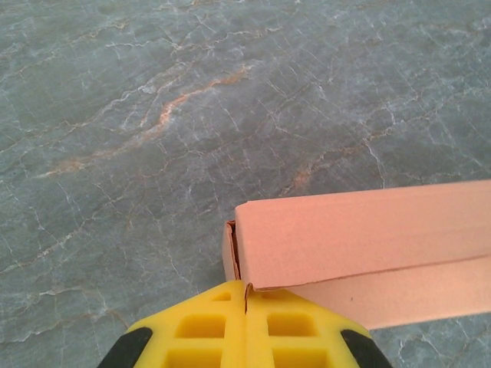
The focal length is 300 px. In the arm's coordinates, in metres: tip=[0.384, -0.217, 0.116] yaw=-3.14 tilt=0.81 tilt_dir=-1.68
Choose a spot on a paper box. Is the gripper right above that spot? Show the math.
Paper box: pixel (360, 230)
Spot straight below the gripper: (228, 296)
Gap right in the picture ≈ 0.037 m
Gap up in the picture ≈ 0.020 m
Picture right, in the arm's axes = (cos(yaw), sin(yaw)) = (cos(-3.14), sin(-3.14)) = (-1.000, -0.002)
Picture up, in the arm's axes = (-sin(yaw), cos(yaw)) = (0.002, -1.000)
Move = gap right · picture right + gap up · picture up = 0.037 · (-1.000, -0.002) + 0.020 · (0.002, -1.000) = (-0.037, -0.020) m
Target = tip + move = (0.384, -0.217) + (-0.037, -0.020) = (0.347, -0.237) m
Distance to move = √((-0.037)² + (-0.020)²) = 0.042 m
Lined up (within 0.02 m)? 0.042 ≥ 0.02, so no
